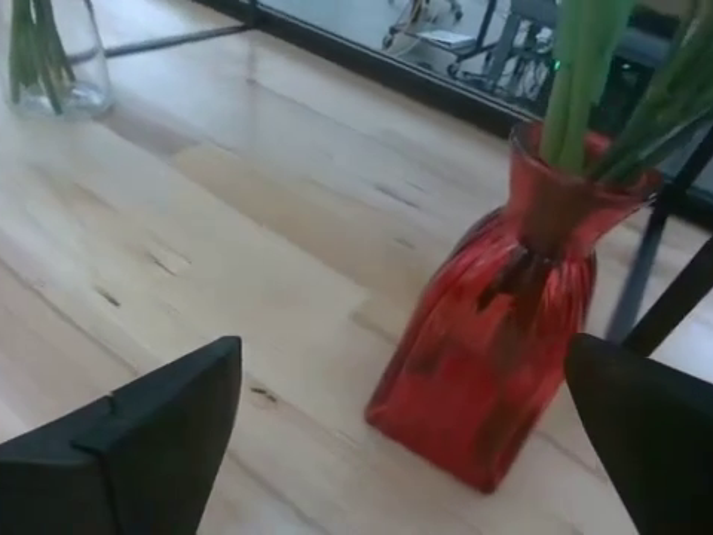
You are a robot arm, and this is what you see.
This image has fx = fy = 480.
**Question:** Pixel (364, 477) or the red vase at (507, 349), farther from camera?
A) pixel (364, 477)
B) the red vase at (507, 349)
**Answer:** A

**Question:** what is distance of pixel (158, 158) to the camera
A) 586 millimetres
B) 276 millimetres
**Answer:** B

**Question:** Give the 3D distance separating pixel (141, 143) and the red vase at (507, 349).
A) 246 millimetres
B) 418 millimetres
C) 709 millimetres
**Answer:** A

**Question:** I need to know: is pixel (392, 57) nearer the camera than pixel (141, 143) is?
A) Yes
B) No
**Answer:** B

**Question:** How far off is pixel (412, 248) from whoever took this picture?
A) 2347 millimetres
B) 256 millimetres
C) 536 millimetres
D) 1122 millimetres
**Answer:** B

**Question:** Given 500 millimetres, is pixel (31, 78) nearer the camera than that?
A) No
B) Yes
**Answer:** B

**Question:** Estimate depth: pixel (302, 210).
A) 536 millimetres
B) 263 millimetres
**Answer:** B

